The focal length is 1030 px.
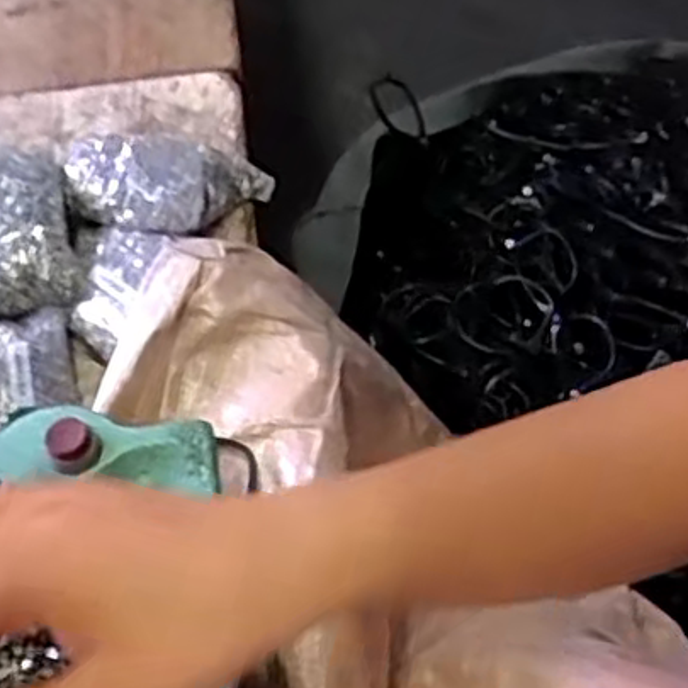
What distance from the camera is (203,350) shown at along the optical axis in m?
0.60

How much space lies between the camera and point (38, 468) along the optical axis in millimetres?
480

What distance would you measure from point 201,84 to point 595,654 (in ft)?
1.93

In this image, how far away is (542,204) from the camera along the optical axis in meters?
1.00

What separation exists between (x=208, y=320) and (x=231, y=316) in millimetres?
14

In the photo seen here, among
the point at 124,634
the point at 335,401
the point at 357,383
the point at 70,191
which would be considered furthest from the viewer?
the point at 70,191

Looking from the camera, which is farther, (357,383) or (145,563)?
(357,383)

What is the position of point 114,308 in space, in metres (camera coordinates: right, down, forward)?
(-0.141, -0.022, 0.627)

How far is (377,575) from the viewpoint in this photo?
33.5 centimetres

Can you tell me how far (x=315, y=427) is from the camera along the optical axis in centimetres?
55.8

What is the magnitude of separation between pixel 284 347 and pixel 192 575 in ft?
0.97

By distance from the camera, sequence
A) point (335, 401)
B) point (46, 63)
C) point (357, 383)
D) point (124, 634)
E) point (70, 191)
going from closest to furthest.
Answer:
1. point (124, 634)
2. point (335, 401)
3. point (357, 383)
4. point (70, 191)
5. point (46, 63)

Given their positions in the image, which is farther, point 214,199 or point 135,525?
point 214,199

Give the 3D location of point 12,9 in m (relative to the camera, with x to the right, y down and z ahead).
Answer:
(-0.342, -0.345, 1.054)

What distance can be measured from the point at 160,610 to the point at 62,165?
0.47 metres

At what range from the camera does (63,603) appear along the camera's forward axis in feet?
1.03

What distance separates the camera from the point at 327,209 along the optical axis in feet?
3.56

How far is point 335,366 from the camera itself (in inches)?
23.46

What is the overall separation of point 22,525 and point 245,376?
27.4cm

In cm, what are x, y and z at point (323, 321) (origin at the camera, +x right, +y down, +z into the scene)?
(-1.3, -1.4, 63.3)

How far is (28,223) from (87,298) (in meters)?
0.07

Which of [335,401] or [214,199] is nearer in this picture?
[335,401]

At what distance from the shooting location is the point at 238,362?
597 millimetres
